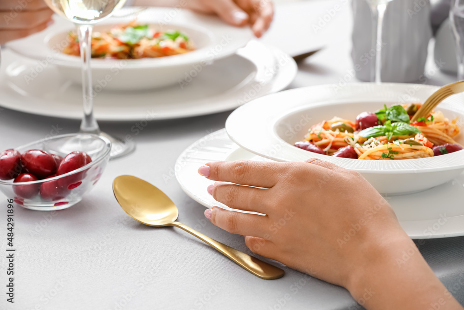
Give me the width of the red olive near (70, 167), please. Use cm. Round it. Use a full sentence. To grasp the red olive near (70, 167), the gripper must open about 2 cm.
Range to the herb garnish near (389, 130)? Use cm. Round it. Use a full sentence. Measured from the camera, the herb garnish near (389, 130) is 69 cm away.
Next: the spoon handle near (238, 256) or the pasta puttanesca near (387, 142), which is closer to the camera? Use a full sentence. In the comparison between the spoon handle near (238, 256) and the pasta puttanesca near (387, 142), the closer to the camera is the spoon handle.
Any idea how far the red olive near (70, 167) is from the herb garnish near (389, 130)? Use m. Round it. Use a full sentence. The distance of the red olive near (70, 167) from the herb garnish near (389, 130) is about 0.31 m.
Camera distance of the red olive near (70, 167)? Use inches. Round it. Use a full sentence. The estimated depth of the red olive near (70, 167) from the camera is 26 in.
